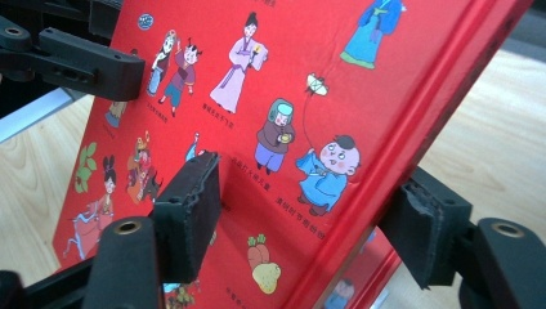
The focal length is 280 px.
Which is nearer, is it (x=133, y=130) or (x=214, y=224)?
(x=214, y=224)

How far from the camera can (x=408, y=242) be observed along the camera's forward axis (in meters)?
0.072

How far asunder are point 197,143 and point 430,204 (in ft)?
0.254

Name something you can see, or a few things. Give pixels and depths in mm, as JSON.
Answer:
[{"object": "book", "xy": [277, 77], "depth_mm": 85}]

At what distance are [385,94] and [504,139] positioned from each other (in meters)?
0.264

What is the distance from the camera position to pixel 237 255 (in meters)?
0.091

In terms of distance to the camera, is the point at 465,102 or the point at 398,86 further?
the point at 465,102

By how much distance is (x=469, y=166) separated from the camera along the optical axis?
9.52 inches

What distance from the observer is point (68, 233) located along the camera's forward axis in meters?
0.190

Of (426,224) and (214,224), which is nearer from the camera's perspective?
(426,224)

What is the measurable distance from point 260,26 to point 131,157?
103 millimetres

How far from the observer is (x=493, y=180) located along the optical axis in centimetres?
23.2

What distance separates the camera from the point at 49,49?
116mm

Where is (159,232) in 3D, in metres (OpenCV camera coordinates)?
(-0.027, 0.019, 0.067)

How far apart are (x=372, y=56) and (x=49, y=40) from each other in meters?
0.127

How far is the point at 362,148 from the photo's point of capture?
0.229 feet

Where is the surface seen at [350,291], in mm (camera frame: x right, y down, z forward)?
(45, 79, 161)

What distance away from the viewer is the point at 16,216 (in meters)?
0.256
